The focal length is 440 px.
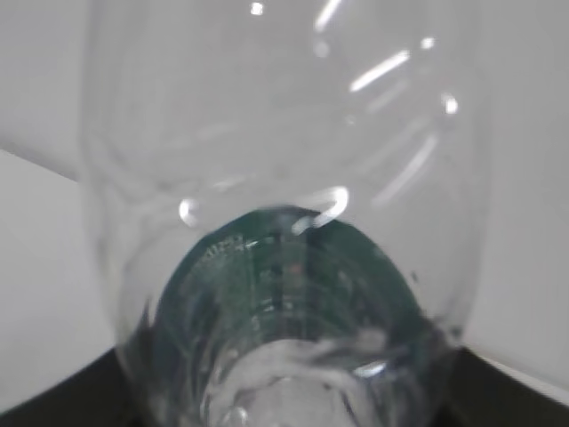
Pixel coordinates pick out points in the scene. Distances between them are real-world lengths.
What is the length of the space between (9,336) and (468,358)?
0.386 meters

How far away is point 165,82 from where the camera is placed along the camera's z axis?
1.131 feet

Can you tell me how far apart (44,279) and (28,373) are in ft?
0.375

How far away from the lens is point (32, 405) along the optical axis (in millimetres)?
63

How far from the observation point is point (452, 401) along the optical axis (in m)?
0.064

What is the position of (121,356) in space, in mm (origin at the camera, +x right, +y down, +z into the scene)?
(-30, 29, 80)

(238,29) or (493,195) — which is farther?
(493,195)

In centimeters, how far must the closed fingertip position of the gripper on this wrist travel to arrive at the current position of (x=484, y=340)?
46.0

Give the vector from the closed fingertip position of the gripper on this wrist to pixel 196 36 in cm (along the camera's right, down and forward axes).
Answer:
(-6.5, -14.5, 20.3)

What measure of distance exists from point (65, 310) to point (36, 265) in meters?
0.074

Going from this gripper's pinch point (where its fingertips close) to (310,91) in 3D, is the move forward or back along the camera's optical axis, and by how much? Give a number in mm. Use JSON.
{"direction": "forward", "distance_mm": 221}

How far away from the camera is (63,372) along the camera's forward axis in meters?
0.338

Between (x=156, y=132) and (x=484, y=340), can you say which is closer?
(x=156, y=132)

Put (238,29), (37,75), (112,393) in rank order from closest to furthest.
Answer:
(112,393), (238,29), (37,75)

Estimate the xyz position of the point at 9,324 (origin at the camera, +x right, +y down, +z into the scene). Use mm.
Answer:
(-230, 105, 365)

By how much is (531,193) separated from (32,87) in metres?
0.605

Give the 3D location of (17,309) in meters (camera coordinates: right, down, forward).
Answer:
(-0.234, 0.097, 0.382)

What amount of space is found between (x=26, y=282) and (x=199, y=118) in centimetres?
23.2

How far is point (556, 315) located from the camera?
0.459 m

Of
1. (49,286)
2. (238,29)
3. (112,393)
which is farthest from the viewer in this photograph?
(49,286)

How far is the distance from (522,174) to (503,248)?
0.266 feet

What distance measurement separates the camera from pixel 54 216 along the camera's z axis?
522 mm

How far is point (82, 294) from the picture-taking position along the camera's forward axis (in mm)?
418

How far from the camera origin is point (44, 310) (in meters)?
0.389

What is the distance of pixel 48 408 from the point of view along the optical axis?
62mm

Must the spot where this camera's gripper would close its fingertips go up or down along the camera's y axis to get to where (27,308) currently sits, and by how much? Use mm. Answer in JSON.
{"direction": "down", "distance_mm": 72}
